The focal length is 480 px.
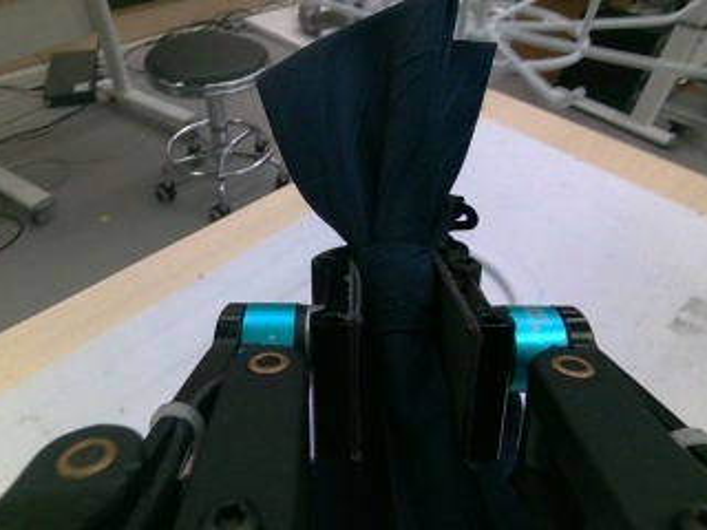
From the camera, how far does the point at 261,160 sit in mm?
1394

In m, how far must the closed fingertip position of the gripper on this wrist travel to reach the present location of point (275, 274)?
0.282

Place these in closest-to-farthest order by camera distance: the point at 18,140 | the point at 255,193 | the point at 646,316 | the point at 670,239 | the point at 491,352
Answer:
1. the point at 491,352
2. the point at 646,316
3. the point at 670,239
4. the point at 255,193
5. the point at 18,140

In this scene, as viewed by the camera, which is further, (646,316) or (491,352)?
(646,316)

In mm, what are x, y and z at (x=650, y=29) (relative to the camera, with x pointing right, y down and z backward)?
(1070, -849, -1735)

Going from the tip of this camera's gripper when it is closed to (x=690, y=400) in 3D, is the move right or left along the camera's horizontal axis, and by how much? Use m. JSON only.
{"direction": "right", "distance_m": 0.219}

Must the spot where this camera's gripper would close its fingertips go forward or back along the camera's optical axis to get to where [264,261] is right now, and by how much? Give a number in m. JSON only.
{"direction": "forward", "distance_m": 0.283}

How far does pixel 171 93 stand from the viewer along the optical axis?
114.3 centimetres

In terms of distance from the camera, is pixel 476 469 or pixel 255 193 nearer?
pixel 476 469

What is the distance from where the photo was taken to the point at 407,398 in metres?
0.080

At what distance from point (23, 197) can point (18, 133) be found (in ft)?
1.684

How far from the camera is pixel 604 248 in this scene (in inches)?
16.82

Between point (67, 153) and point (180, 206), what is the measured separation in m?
0.526

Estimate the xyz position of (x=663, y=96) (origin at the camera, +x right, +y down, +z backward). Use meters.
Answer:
(1.135, -0.619, -1.762)

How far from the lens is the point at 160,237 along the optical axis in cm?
133.1

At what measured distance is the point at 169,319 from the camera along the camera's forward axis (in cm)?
35.1

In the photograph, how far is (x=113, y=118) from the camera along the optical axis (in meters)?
1.767

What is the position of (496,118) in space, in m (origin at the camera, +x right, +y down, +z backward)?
(0.183, -0.189, -0.619)

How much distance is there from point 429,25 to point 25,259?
146.6 centimetres

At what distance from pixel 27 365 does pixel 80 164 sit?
4.752ft

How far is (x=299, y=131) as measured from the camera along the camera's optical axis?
9.0cm

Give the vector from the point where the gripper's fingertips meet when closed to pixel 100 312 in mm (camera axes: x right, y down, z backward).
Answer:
(-208, 30, -261)

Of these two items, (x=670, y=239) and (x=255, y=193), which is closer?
(x=670, y=239)

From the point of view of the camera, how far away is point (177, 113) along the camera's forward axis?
5.560ft

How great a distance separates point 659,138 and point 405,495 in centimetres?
213.9

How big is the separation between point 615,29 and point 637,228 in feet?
5.760

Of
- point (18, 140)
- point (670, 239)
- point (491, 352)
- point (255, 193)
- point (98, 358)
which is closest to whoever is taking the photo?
point (491, 352)
